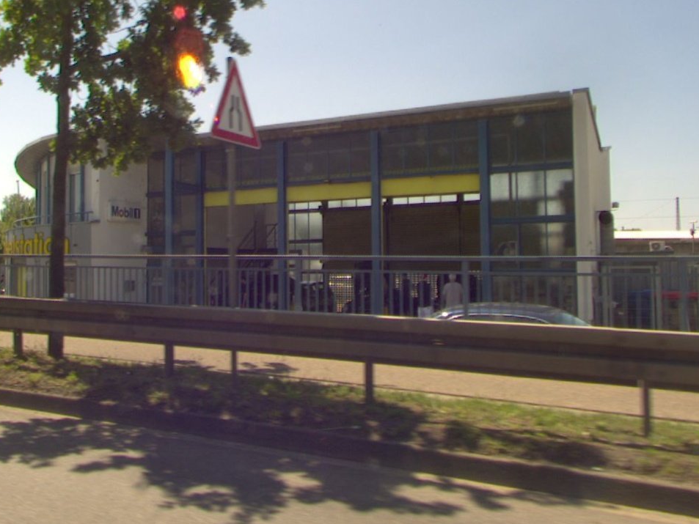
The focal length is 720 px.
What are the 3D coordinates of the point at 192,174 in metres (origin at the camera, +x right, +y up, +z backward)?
(-5.67, 3.05, -25.50)

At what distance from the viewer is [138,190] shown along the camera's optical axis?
79.2 feet

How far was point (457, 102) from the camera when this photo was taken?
1998cm

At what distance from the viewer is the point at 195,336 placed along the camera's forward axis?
6150 mm

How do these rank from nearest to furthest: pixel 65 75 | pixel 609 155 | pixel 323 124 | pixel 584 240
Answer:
pixel 65 75
pixel 584 240
pixel 323 124
pixel 609 155

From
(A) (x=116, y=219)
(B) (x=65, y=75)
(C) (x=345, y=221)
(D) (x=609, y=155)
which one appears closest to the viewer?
(B) (x=65, y=75)

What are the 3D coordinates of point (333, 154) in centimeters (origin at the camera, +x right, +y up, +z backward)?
(-51, 316, -2200)

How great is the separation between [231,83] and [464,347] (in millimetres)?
2911

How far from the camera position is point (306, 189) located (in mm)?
22376

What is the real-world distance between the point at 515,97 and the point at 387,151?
3869 millimetres

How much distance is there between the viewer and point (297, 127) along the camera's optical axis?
70.7 feet

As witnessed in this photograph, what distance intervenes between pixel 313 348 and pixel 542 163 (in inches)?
606

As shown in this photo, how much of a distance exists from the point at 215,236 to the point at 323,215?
757 centimetres

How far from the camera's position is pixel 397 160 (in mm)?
21282

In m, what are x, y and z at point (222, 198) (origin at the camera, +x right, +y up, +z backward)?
(-4.20, 2.01, -23.49)

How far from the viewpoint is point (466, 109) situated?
19763mm

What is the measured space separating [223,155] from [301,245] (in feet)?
35.8

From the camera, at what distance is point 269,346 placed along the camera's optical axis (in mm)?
5868

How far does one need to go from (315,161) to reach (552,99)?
702 centimetres

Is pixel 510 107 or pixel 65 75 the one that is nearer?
pixel 65 75

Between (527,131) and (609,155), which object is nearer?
(527,131)

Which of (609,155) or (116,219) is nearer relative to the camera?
(116,219)

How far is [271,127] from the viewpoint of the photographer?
71.3 feet
